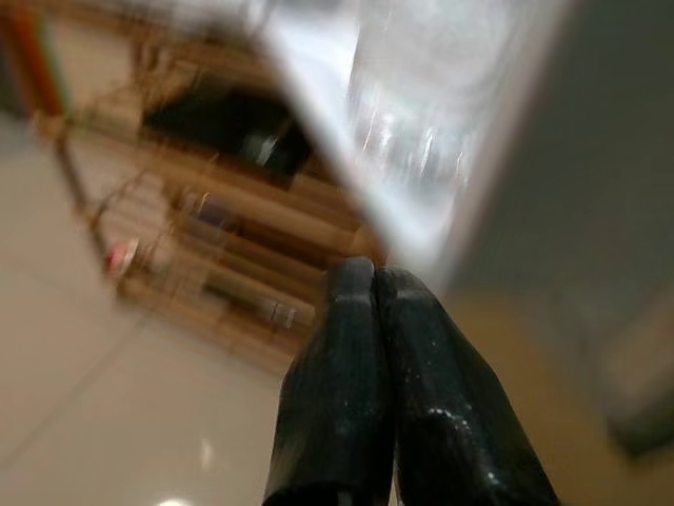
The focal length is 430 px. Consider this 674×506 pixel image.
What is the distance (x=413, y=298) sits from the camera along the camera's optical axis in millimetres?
73

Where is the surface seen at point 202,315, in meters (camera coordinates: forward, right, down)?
(0.932, -0.295, 0.146)

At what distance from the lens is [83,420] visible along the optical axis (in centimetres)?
80.2

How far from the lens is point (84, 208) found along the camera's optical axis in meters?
0.83

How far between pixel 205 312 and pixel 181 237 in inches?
7.04

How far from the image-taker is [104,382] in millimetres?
841

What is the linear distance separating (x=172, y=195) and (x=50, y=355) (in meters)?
0.42

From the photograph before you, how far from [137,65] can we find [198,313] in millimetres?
512

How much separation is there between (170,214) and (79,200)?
16.9 centimetres

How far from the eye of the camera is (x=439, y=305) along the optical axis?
7.5 centimetres

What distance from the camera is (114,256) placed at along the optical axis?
926 millimetres

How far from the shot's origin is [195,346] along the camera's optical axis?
90.2 cm

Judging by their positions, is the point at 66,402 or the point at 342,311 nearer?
the point at 342,311

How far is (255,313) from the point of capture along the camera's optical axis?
917mm

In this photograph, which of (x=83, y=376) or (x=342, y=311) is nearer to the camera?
(x=342, y=311)

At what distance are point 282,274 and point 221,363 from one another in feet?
0.78

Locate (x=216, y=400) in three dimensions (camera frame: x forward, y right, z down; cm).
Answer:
(82.8, -23.6, 29.4)

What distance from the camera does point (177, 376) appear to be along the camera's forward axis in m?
0.85

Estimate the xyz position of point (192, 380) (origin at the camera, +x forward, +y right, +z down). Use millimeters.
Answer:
(851, -291, 262)

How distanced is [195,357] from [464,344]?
2.950ft

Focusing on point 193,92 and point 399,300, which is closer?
point 399,300
